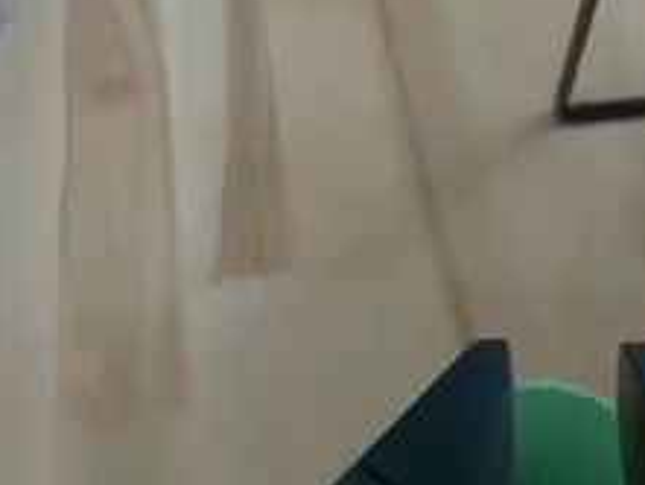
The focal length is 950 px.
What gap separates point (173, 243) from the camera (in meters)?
0.383

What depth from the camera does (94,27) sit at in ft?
1.463

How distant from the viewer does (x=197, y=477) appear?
0.332 metres

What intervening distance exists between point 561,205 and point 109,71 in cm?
20.3

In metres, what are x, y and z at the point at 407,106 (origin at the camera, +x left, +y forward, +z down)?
(-0.038, 0.417, -0.060)

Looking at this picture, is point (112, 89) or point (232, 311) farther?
point (112, 89)

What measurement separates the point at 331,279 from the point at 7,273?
11.9 centimetres

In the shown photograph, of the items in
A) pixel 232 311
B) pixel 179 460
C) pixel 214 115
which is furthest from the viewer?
pixel 214 115

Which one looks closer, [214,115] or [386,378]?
[386,378]

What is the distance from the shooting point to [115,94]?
0.424 meters

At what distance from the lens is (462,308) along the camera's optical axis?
36.2 centimetres

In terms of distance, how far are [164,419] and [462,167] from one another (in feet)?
0.508

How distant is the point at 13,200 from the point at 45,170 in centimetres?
1.7

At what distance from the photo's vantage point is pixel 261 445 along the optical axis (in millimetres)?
337

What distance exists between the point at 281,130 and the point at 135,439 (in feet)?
0.466

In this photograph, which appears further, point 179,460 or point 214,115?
point 214,115

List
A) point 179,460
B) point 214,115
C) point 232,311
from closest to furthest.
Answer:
point 179,460 → point 232,311 → point 214,115

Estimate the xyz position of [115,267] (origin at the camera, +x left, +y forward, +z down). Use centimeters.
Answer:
(7.5, 37.8, 0.9)

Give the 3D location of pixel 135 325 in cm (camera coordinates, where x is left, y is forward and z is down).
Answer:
(6.5, 36.4, 3.0)

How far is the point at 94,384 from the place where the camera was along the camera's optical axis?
1.155 feet

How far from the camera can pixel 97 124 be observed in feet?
1.363

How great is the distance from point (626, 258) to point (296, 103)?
15.6cm

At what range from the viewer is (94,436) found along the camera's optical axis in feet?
1.122
